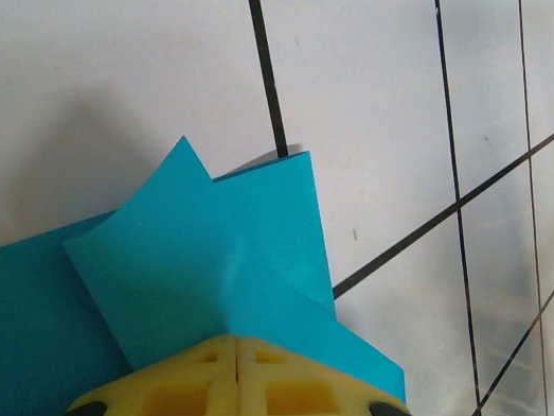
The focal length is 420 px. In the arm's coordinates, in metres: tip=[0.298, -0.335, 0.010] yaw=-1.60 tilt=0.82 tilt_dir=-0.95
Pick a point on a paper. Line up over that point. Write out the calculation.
Paper: pixel (206, 256)
Going straight down, the gripper lands at: (222, 354)
Error right in the image ≈ -0.010 m
Error up in the image ≈ 0.024 m
Image right, in the arm's axes = (cos(yaw), sin(yaw)) = (cos(-1.60), sin(-1.60)) = (-0.029, -1.000)
Image up, in the arm's axes = (-sin(yaw), cos(yaw)) = (1.000, -0.029)
Move = error right * image right + error up * image up = -0.010 * (-0.029, -1.000) + 0.024 * (1.000, -0.029) = (0.024, 0.009) m
New position = tip + move = (0.298, -0.335) + (0.024, 0.009) = (0.322, -0.326) m
Distance to move = sqrt(0.024^2 + 0.009^2) = 0.026 m
Lined up already (within 0.02 m)? 0.026 >= 0.02, so no
